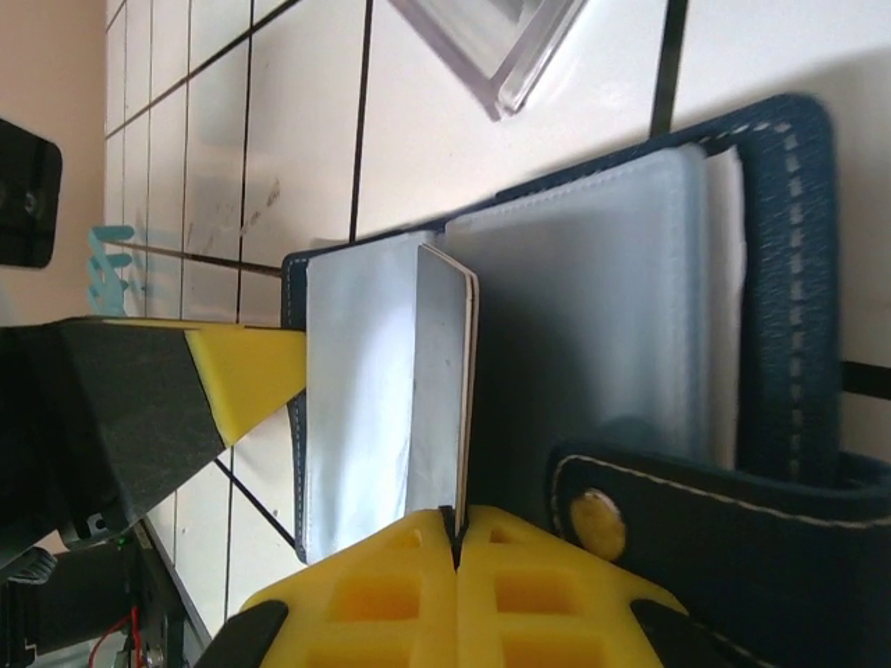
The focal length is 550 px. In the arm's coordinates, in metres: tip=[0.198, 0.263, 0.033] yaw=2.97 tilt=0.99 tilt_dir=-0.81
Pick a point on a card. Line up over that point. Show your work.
Card: pixel (450, 404)
Spot straight below the gripper: (526, 523)
Error right in the picture ≈ 0.007 m, ignoring height (the point only appears left of the landing spot because of the viewpoint)
Error up in the picture ≈ 0.025 m
Picture right, in the arm's axes = (cos(yaw), sin(yaw)) = (cos(2.97), sin(2.97)) = (-0.985, 0.171)
Picture up, in the arm's axes = (-sin(yaw), cos(yaw)) = (-0.171, -0.985)
Move = error right × picture right + error up × picture up = 0.007 × (-0.985, 0.171) + 0.025 × (-0.171, -0.985) = (-0.011, -0.023) m
New position = tip + move = (0.198, 0.263) + (-0.011, -0.023) = (0.187, 0.240) m
Length of the move = √((-0.011)² + (-0.023)²) = 0.025 m
Lined up before the move (within 0.02 m)? 0.025 ≥ 0.02, so no
